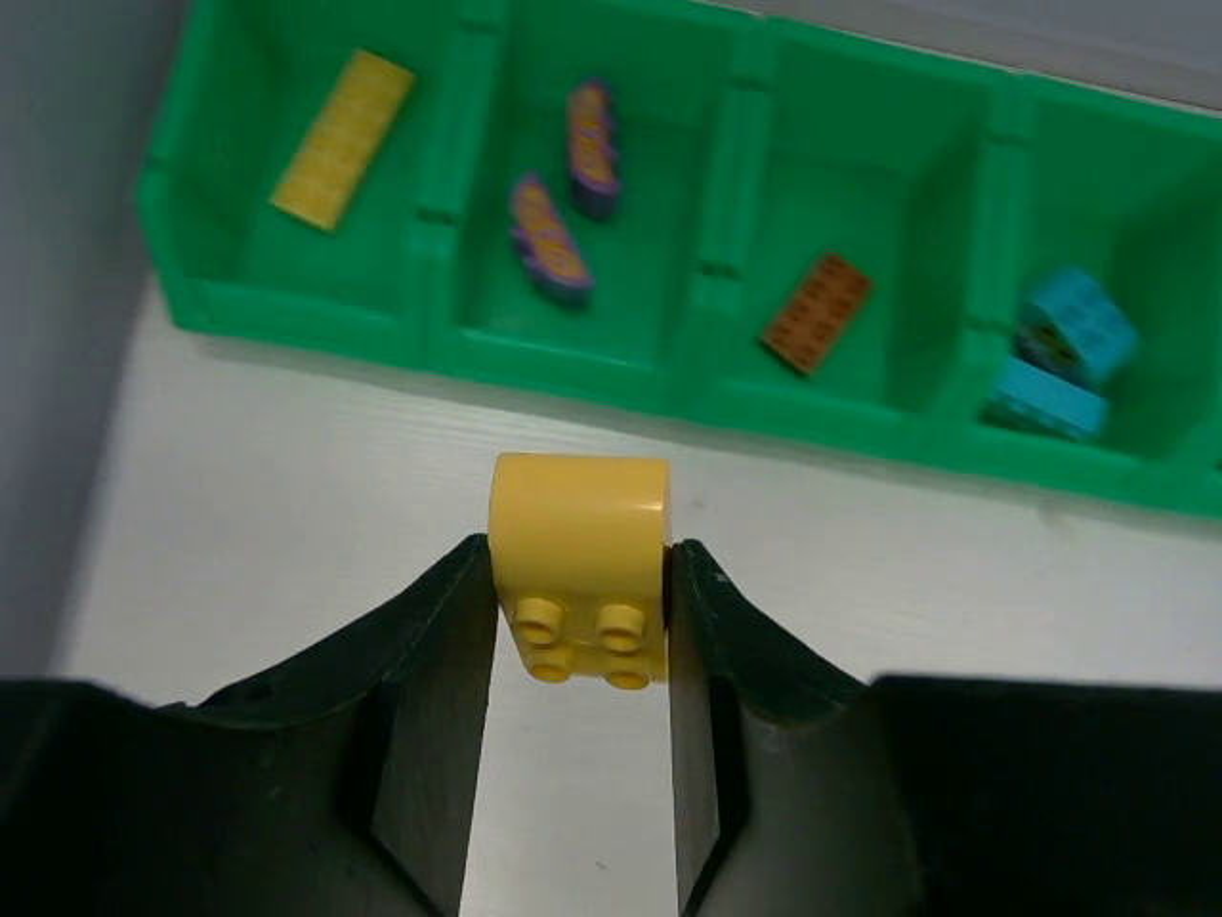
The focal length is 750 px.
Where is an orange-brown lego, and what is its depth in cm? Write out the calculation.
Position in the image: (833, 291)
Edge pixels: (792, 294), (841, 331)
Size in the image = √((841 − 792)² + (331 − 294)²) = 61 px
Actual size ≈ 3.2 cm
Depth = focal length × actual size / size in the image = 750 × 3.2 / 61 = 39.3 cm
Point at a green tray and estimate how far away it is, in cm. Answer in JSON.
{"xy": [783, 142], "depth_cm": 39.9}
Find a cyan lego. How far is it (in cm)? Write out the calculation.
Position in the image: (1075, 333)
Edge pixels: (1031, 291), (1113, 374)
Size in the image = √((1113 − 1031)² + (374 − 291)²) = 117 px
Actual size ≈ 5.8 cm
Depth = focal length × actual size / size in the image = 750 × 5.8 / 117 = 37.2 cm
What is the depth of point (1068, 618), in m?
0.393
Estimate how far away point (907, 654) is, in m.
0.384
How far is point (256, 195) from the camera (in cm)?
38.2
